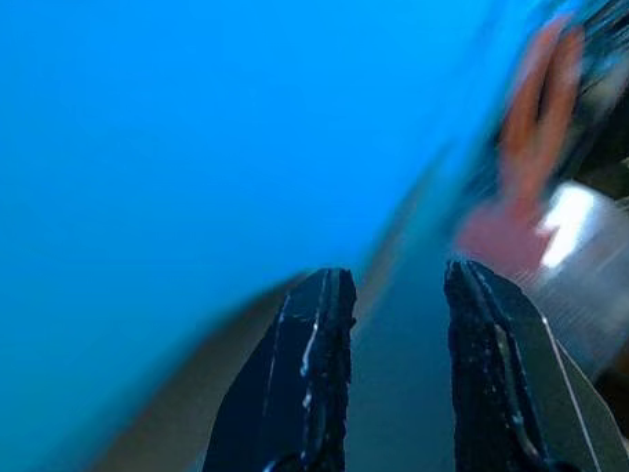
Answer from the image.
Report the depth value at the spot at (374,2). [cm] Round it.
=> The camera is 9 cm from the spot at (374,2).
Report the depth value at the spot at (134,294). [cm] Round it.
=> The camera is 8 cm from the spot at (134,294).
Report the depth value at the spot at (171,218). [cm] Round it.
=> The camera is 8 cm from the spot at (171,218).
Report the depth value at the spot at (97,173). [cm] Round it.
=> The camera is 7 cm from the spot at (97,173).
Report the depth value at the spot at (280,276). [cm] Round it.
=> The camera is 10 cm from the spot at (280,276).
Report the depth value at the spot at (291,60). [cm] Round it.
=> The camera is 8 cm from the spot at (291,60).
